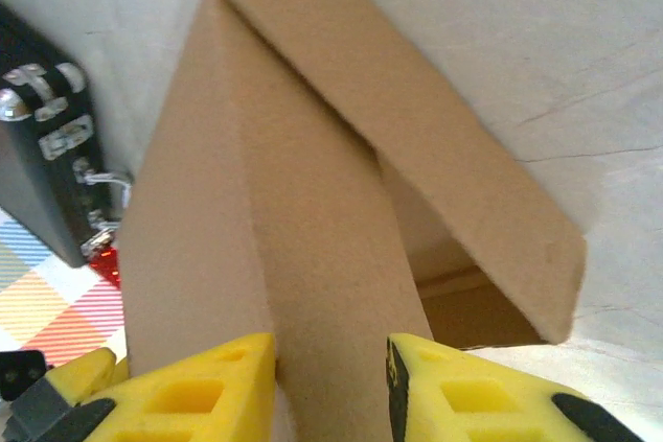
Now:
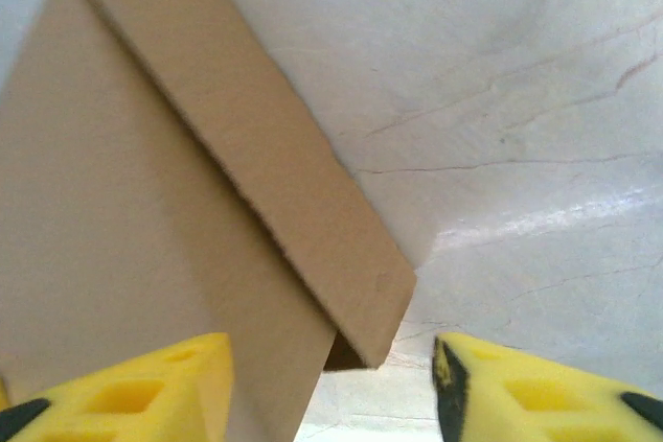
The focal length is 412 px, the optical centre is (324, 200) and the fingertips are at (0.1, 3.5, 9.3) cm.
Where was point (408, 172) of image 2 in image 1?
[572, 158]
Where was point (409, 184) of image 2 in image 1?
[573, 170]
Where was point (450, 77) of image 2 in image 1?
[619, 57]
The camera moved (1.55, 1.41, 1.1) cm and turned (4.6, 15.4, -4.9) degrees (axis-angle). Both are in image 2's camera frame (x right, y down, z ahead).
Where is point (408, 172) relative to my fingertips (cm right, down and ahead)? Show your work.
Same point in image 1: (572, 158)
Lens distortion: small
With the camera's turn undone = (572, 158) rotated by (-4.6, -15.4, 4.9) degrees = (440, 209)
Parallax in y = 209 - 172 = 37 px
Pixels from centre = 209 - 200 = 9 px
Depth = (focal length · move down - pixels from centre · move ahead) / parallax = (412 · 1.41 - 9 · 1.1) / 37 = (580.92 - 9.9) / 37 = 571.02 / 37 = 15.4 cm
Right of the camera = (x - centre x) · depth / focal length = (408 - 324) · 15.4 / 412 = 3.1 cm
Down from the camera = (y - centre y) · depth / focal length = (172 - 200) · 15.4 / 412 = -1.0 cm
From the fingertips = (right, down, depth) - fingertips = (3.1, -1.0, 15.4) - (0.1, 3.5, 9.3) = (3.0, -4.5, 6.1) cm
Is that point where the fingertips would close? no
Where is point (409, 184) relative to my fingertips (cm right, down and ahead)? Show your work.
Same point in image 1: (573, 170)
Lens distortion: small
With the camera's turn undone = (573, 170) rotated by (-4.6, -15.4, 4.9) degrees = (440, 219)
Parallax in y = 219 - 184 = 35 px
Pixels from centre = 219 - 200 = 19 px
Depth = (focal length · move down - pixels from centre · move ahead) / parallax = (412 · 1.41 - 19 · 1.1) / 35 = (580.92 - 20.9) / 35 = 560.02 / 35 = 16.0 cm
Right of the camera = (x - centre x) · depth / focal length = (409 - 324) · 16.0 / 412 = 3.3 cm
Down from the camera = (y - centre y) · depth / focal length = (184 - 200) · 16.0 / 412 = -0.6 cm
From the fingertips = (right, down, depth) - fingertips = (3.3, -0.6, 16.0) - (0.1, 3.5, 9.3) = (3.2, -4.1, 6.7) cm
Is that point where the fingertips would close? no
